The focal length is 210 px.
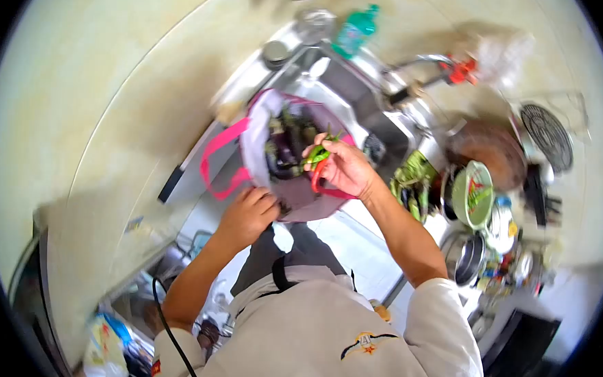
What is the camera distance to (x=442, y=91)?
556 millimetres

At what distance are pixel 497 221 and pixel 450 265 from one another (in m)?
0.33

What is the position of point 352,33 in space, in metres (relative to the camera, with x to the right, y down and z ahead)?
(0.169, -0.509, 0.540)

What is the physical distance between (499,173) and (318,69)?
80.6 centimetres

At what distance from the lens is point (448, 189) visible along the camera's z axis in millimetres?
718

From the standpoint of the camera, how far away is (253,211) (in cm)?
37.6

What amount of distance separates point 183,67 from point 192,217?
46.33 inches

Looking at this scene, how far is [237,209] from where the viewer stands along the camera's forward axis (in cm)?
37.0

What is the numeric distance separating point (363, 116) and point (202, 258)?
0.84 metres

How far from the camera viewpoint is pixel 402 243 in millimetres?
350

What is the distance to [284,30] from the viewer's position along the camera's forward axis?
2.011 ft

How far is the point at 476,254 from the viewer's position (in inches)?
30.25

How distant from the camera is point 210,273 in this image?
0.36 m

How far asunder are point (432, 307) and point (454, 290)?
7.3 centimetres

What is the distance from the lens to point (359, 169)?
0.38 metres

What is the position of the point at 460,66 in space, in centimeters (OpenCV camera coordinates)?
(43.5, -32.0, 37.5)

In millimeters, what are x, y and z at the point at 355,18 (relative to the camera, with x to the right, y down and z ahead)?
(170, -527, 482)
